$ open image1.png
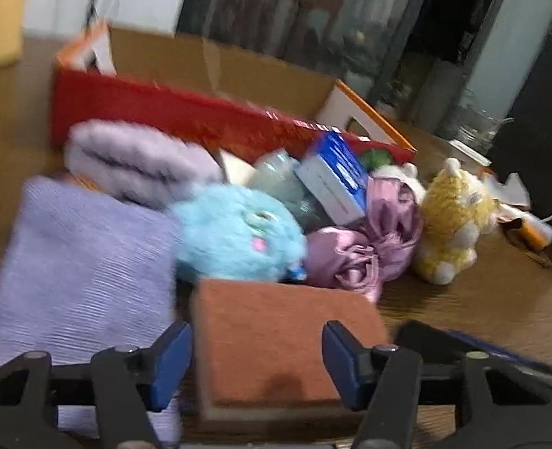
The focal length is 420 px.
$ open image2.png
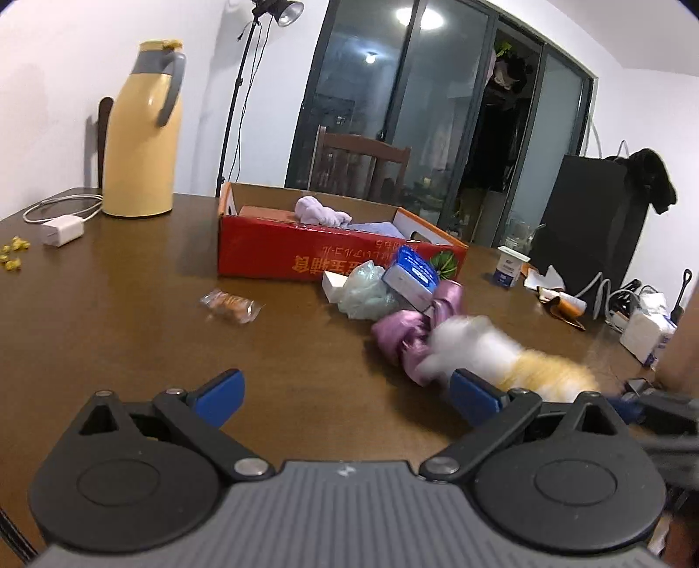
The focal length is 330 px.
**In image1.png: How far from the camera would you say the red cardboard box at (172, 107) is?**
309 millimetres

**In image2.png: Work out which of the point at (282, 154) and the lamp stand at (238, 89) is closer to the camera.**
The lamp stand at (238, 89)

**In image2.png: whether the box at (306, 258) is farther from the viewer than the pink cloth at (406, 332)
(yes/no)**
Yes

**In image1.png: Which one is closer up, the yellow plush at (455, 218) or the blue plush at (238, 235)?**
The blue plush

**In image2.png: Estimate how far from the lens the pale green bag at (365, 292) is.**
316 millimetres

